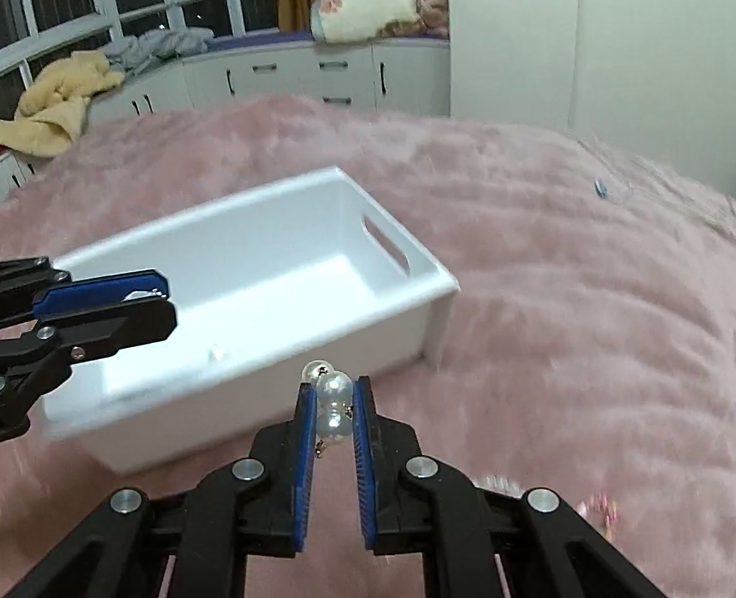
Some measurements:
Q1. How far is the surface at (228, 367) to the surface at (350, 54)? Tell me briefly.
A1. About 1583 mm.

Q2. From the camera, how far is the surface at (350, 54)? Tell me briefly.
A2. Around 1400 mm.

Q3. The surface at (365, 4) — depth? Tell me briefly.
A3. 1204 mm or so.

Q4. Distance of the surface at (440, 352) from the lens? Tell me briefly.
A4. About 321 mm from the camera.

